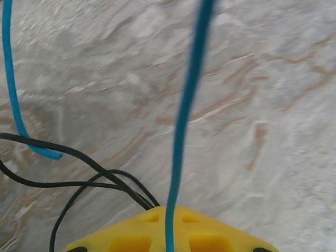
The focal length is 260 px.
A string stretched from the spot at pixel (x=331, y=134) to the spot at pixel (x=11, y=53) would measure 0.179 m.
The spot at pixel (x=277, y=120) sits 0.127 m from the camera.
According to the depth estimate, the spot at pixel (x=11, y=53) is 0.153 m from the camera.
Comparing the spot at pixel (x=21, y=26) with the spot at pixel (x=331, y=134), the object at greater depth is the spot at pixel (x=21, y=26).
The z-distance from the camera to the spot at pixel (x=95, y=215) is 0.121 m.
